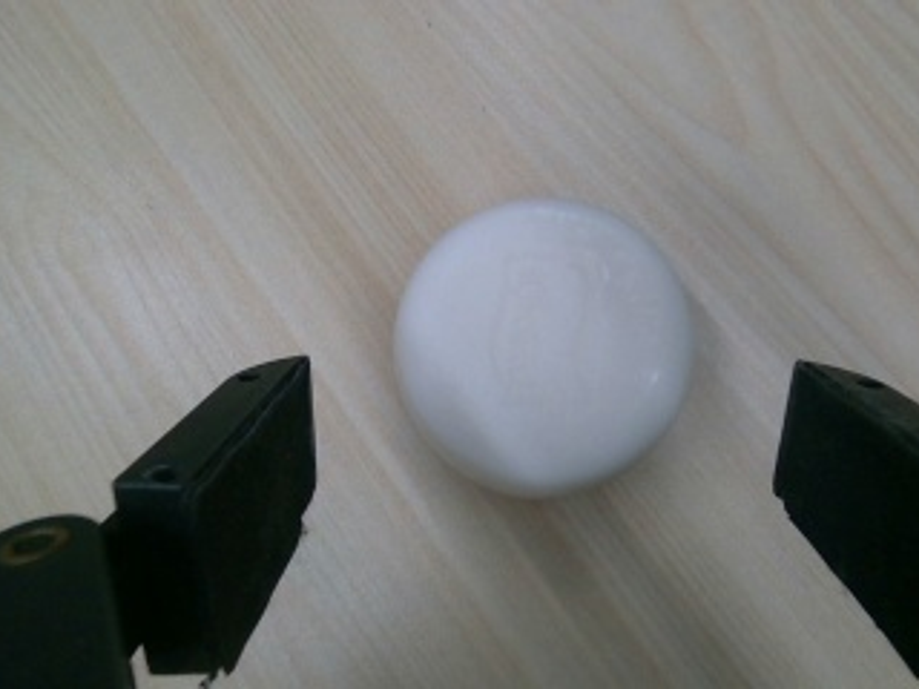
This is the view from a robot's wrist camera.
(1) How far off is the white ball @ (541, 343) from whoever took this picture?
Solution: 12.9 cm.
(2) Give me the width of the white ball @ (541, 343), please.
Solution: 6.3 cm.
